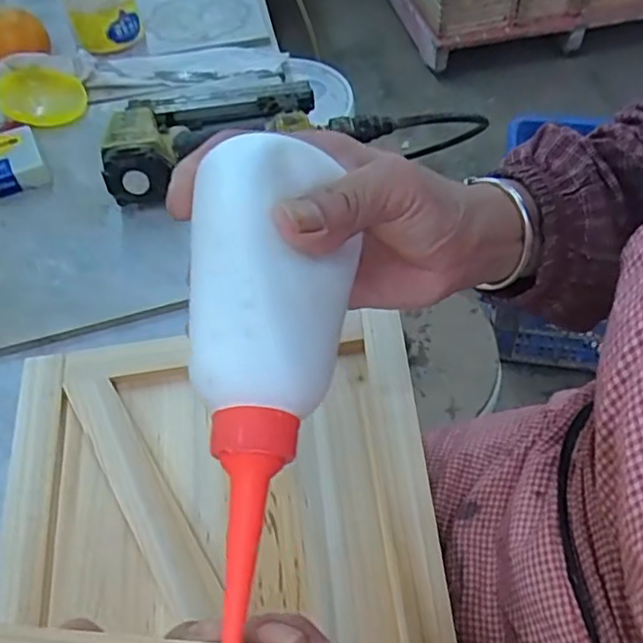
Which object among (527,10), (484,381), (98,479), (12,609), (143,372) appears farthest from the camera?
(527,10)

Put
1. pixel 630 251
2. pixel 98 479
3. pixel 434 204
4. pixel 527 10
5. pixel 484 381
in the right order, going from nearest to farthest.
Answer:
pixel 434 204 → pixel 630 251 → pixel 98 479 → pixel 484 381 → pixel 527 10

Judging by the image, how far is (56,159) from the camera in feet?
1.95

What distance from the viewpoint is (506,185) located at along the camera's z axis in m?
0.30

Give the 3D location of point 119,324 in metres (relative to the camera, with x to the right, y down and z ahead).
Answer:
(-0.148, 0.003, 0.465)

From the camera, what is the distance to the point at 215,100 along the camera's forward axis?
61.1 centimetres

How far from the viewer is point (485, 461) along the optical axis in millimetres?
425

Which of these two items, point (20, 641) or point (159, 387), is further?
point (159, 387)

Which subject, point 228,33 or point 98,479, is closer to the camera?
point 98,479

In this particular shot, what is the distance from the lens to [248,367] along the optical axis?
20.0 centimetres

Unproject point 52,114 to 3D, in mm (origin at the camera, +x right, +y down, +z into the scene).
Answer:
(-256, -197, 627)

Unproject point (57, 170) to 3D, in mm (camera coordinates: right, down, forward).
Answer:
(-235, -134, 582)

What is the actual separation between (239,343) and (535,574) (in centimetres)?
22.9

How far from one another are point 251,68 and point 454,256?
19.53 inches

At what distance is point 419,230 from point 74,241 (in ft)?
1.24

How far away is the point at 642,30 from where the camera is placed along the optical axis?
190.0cm

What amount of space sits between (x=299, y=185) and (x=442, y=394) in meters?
0.67

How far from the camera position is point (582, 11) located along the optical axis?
1.85 metres

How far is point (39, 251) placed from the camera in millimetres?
521

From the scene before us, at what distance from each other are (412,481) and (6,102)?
1.743 ft

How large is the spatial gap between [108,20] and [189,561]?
1.906ft

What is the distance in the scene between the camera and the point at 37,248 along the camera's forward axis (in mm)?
523
